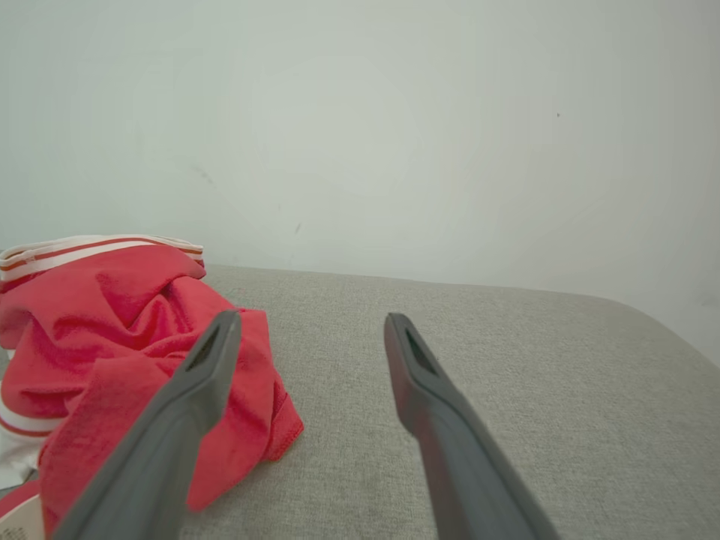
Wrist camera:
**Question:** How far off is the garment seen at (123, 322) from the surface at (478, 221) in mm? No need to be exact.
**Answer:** 522

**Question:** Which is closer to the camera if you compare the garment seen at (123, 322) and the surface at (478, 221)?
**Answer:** garment seen at (123, 322)

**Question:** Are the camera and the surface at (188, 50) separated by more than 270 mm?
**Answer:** Yep

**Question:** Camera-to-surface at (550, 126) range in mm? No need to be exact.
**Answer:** 545

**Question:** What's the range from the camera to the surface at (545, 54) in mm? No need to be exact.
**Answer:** 509

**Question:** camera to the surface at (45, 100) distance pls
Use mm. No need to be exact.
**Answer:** 524

